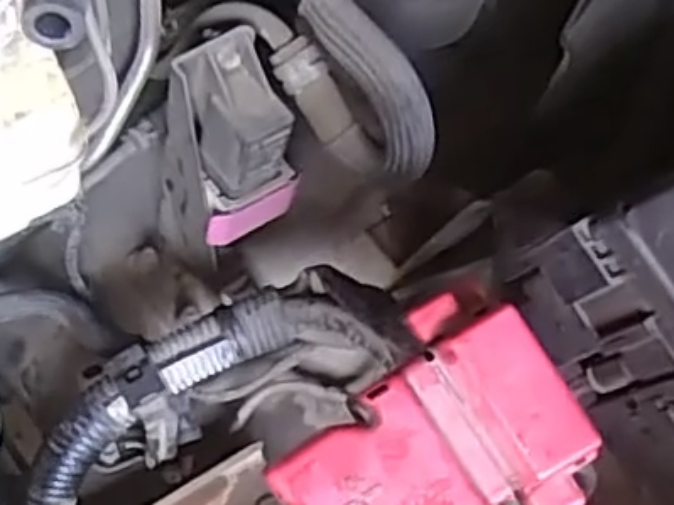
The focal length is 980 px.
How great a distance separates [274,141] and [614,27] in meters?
0.156

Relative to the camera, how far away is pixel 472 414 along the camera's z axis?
1.064ft

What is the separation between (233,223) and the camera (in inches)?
19.80

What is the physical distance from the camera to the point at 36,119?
0.318m

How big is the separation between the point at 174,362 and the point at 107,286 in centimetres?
10.4

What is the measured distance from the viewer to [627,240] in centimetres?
35.9

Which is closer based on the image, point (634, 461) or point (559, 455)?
point (559, 455)

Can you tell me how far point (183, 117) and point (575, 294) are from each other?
0.199 meters

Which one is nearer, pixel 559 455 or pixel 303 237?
pixel 559 455

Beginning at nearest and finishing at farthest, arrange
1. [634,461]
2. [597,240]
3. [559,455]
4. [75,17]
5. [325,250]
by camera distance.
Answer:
[75,17]
[559,455]
[597,240]
[634,461]
[325,250]

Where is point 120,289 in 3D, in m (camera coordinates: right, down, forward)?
(-0.127, 0.022, 0.564)

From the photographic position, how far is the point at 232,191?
0.495m

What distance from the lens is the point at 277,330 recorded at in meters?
0.480

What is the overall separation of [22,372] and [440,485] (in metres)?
0.323

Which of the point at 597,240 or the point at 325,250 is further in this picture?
the point at 325,250

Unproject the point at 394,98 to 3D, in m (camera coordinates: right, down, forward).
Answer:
(0.023, -0.066, 0.435)

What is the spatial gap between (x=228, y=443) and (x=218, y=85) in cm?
19.3

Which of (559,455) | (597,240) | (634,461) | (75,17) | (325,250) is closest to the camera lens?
(75,17)

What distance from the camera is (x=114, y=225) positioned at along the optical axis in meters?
0.580

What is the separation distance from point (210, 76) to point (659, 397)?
0.788 ft

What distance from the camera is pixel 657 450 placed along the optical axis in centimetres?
39.0

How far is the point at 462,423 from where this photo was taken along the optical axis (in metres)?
0.324

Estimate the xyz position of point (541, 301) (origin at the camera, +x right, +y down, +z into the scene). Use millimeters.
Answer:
(82, 20, 416)
